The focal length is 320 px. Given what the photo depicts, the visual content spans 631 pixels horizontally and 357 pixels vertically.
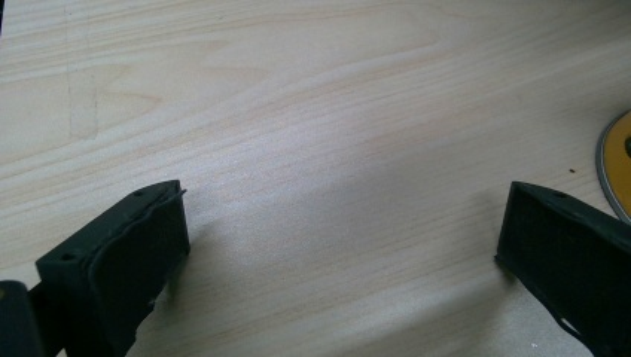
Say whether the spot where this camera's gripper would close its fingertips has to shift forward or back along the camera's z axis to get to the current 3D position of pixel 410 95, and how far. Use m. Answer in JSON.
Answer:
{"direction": "forward", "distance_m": 0.024}

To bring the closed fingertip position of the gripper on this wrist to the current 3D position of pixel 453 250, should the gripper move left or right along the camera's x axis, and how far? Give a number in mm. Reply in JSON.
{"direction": "right", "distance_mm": 38}

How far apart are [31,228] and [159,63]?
80 millimetres

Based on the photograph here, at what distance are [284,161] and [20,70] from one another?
4.78 inches

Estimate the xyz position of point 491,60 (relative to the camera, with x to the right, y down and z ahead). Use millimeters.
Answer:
(81, -53, 145)

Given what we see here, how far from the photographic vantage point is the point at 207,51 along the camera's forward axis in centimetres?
14.4

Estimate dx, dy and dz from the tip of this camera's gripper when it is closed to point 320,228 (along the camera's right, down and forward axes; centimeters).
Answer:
(-0.8, 1.1, 0.0)

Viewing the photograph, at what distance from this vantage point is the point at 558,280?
73 millimetres

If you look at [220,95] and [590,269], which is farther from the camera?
[220,95]

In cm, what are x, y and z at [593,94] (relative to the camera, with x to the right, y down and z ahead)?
(12.1, -3.6, 13.8)

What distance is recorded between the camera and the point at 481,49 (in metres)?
0.148

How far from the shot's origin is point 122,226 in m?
0.065

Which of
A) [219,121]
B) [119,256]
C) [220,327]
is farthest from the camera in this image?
[219,121]

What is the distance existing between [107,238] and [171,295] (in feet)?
0.123

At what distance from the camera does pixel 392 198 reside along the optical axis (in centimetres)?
11.8

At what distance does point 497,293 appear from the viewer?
10.6 cm

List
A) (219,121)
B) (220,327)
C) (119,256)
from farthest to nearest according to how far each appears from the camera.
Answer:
(219,121) → (220,327) → (119,256)

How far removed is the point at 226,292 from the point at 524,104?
5.46 inches

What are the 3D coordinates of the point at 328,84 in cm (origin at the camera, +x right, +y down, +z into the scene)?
(0.6, -4.0, 13.8)

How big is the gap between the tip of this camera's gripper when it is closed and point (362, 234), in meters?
0.014

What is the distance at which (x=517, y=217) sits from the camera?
8.5cm

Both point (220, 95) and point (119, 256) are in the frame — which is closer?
point (119, 256)

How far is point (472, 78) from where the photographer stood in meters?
0.141

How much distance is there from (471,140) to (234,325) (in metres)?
0.110

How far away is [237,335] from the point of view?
9.9cm

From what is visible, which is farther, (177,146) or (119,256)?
(177,146)

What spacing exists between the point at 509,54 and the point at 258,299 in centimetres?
15.1
